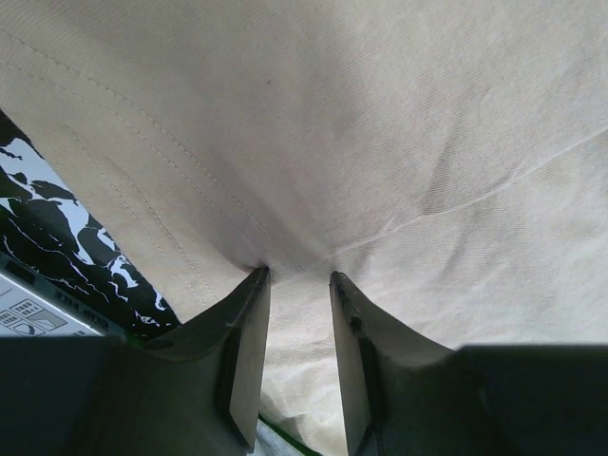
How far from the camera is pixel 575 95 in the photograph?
105mm

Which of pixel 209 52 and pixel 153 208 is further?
pixel 153 208

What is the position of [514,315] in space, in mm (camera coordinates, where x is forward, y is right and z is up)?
(165, 94, -38)

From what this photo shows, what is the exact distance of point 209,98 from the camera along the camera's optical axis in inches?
4.25

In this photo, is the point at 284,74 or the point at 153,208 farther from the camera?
the point at 153,208

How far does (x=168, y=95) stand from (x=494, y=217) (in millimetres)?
115

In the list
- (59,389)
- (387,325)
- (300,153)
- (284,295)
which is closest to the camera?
(59,389)

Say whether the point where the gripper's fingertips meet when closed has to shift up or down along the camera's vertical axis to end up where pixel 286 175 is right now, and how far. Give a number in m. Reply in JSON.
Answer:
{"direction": "up", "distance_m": 0.038}

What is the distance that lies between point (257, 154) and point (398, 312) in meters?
0.097

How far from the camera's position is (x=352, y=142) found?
0.379ft

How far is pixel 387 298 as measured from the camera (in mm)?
162

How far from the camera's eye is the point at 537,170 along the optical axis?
0.395ft

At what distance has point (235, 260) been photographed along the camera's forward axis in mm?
150

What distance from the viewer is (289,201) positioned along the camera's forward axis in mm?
130

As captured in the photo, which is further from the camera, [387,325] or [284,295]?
[284,295]

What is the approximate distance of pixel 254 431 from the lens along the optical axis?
0.272 ft

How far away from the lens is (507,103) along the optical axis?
107mm

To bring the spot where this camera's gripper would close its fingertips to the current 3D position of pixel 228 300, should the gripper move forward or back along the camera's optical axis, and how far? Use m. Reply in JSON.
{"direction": "back", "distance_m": 0.042}

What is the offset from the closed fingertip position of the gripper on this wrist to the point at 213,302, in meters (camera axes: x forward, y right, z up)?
(0.017, -0.039, -0.013)

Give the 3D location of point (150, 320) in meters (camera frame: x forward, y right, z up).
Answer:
(0.178, -0.075, -0.043)

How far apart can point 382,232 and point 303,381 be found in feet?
0.377

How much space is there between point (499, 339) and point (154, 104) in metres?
0.179

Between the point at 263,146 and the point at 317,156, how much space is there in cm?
1.7

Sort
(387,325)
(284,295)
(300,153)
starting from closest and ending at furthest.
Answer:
(387,325), (300,153), (284,295)

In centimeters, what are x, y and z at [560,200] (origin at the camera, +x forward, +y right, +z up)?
(12.6, 8.8, 1.1)

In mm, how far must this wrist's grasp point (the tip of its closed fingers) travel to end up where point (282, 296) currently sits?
18

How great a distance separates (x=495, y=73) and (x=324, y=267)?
8.9 centimetres
